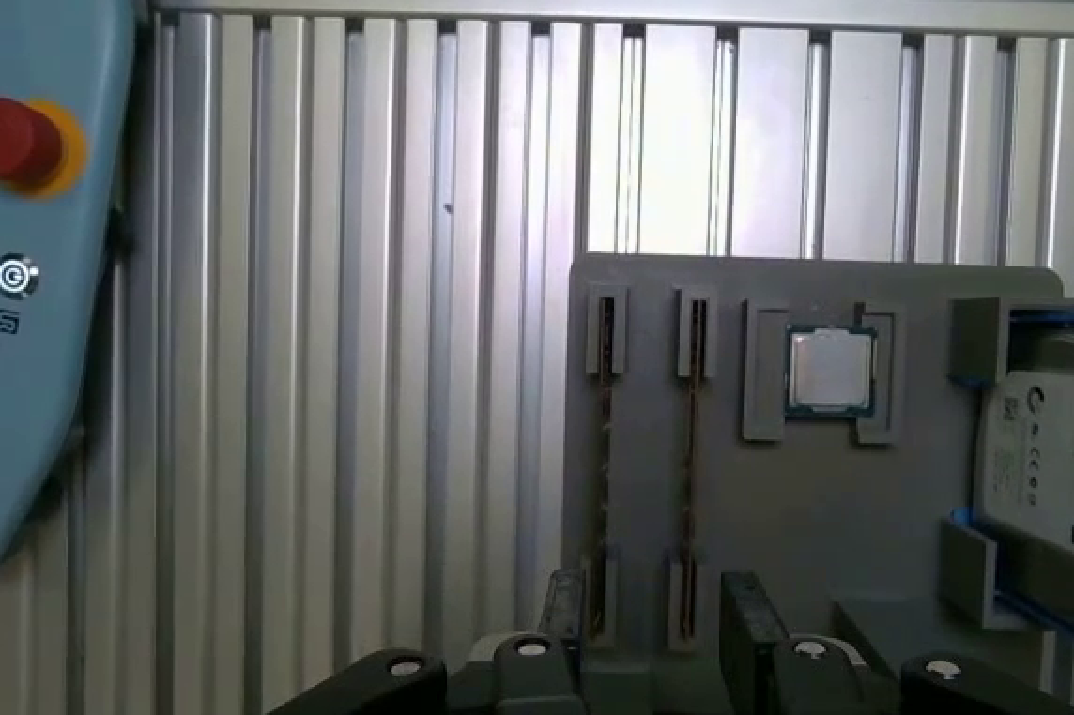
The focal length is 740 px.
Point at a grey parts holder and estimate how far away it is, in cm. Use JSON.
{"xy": [823, 505], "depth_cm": 31.2}
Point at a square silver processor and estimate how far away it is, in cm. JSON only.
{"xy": [828, 357], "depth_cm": 29.7}
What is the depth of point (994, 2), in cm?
31.0
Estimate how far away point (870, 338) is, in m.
0.297
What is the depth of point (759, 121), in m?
0.313
